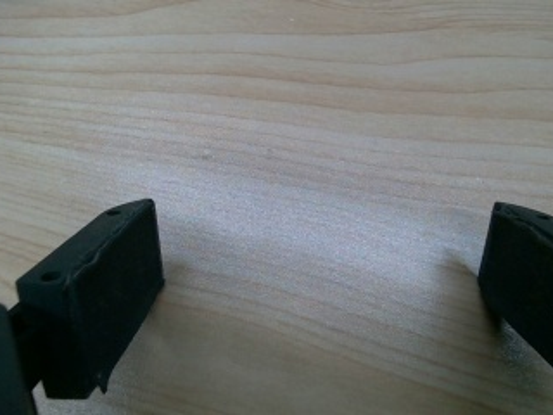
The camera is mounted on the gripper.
Depth of pixel x=391, y=99 from the viewer? 0.127 metres.
Camera distance of pixel x=260, y=234? Looks like 0.106 metres.
I'd like the distance from the camera to pixel x=441, y=289. That's 0.098 metres.
By how much does the camera's distance to pixel x=254, y=114 exceed its distance to pixel x=322, y=338? Pixel x=254, y=114 is farther by 0.032 metres.
Give an estimate of the distance between pixel x=391, y=99 and pixel x=322, y=338. Somewhere around 0.082 metres.
Estimate depth: pixel x=106, y=54. Roughly 0.140 metres.
